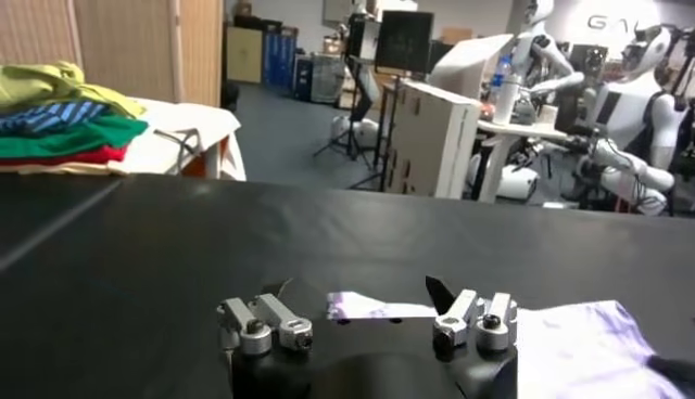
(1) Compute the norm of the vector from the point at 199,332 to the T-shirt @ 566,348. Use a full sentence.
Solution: The segment joining the point at 199,332 and the T-shirt @ 566,348 has a length of 0.30 m.
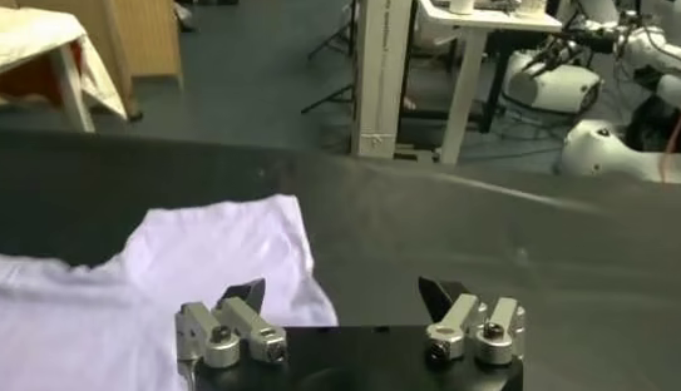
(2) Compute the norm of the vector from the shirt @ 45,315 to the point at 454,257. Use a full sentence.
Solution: The segment joining the shirt @ 45,315 and the point at 454,257 has a length of 0.27 m.
